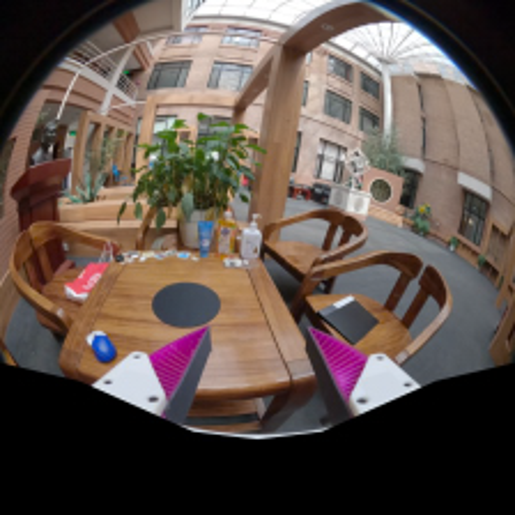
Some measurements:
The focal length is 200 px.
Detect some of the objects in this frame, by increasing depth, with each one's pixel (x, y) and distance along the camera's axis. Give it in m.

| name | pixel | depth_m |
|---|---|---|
| blue computer mouse | [104, 350] | 0.311 |
| black round mat | [187, 304] | 0.567 |
| wooden armchair | [389, 336] | 0.760 |
| blue tube | [205, 228] | 0.822 |
| yellow bottle | [226, 233] | 0.838 |
| black laptop | [346, 316] | 0.850 |
| white pump bottle | [251, 237] | 0.875 |
| wooden armchair | [297, 258] | 1.394 |

